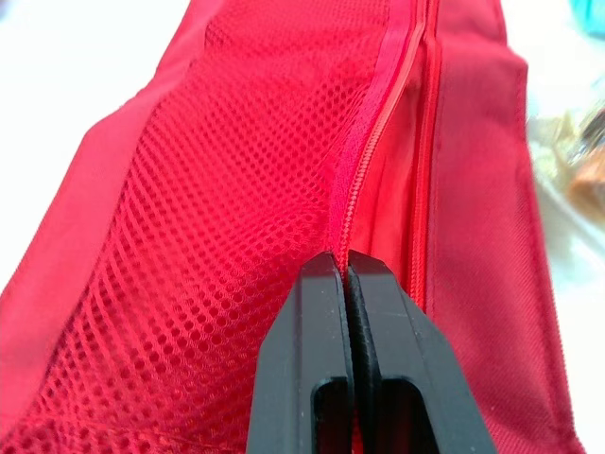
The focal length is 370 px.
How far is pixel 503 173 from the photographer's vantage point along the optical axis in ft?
0.421

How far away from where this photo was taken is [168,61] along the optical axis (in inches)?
7.29

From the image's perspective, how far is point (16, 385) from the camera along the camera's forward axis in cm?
10.5

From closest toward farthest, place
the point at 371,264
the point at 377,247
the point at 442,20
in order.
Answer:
the point at 371,264 → the point at 377,247 → the point at 442,20

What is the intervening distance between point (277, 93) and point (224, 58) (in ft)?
0.128

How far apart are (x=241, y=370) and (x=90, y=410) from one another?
42 mm

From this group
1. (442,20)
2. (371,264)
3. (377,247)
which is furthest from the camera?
(442,20)

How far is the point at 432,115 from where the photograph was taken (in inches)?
5.43

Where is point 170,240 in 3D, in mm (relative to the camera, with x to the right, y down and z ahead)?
(-44, 4, 122)

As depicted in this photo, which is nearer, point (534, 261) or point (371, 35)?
point (534, 261)

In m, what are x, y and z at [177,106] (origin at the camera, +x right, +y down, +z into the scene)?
(-0.053, -0.051, 0.155)

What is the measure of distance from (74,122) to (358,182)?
15.4 cm

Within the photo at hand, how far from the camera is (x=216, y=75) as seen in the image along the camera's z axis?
0.537ft

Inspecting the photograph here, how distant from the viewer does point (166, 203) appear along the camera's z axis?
13.0cm

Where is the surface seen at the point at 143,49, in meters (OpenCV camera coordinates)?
(-0.090, -0.100, 0.208)

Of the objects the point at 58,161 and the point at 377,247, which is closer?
the point at 377,247

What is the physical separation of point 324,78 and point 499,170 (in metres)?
0.075

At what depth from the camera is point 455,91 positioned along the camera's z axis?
141mm

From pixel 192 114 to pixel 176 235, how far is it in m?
0.055

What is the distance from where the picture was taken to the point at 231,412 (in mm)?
91

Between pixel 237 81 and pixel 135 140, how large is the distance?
49 millimetres

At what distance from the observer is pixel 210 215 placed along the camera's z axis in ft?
0.414

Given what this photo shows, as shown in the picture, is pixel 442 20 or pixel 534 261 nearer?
pixel 534 261
